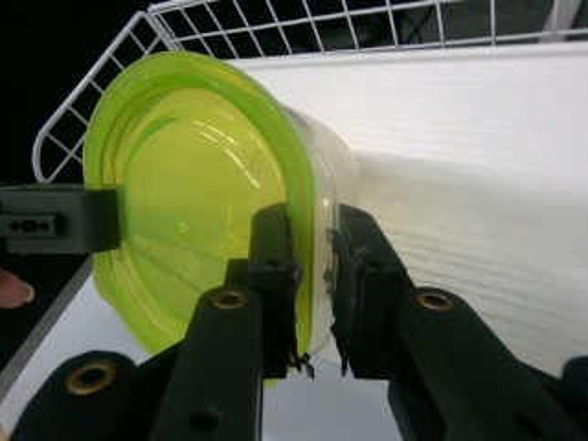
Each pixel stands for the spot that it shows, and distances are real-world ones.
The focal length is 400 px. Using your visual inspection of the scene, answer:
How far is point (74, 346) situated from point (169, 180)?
44.8cm

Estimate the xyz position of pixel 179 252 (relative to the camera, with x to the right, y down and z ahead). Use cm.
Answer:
(-4.5, 1.3, 15.4)

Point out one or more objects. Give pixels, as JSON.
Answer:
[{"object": "container", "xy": [331, 184]}]

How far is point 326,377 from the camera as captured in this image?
34.9 centimetres

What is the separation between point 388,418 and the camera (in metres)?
0.31

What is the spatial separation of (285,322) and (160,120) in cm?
9.5

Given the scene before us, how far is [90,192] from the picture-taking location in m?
0.17

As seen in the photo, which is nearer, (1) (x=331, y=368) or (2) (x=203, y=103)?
(2) (x=203, y=103)

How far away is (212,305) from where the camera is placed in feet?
0.22

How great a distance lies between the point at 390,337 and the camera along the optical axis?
0.07m

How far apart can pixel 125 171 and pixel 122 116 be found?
0.93 inches

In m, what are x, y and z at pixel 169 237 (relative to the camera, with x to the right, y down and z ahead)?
(-0.049, 0.007, 0.155)

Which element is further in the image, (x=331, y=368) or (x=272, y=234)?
(x=331, y=368)

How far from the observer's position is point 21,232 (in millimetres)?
157

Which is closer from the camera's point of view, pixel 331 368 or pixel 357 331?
pixel 357 331

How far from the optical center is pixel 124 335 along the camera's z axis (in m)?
0.46

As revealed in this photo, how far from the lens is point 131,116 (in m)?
0.15
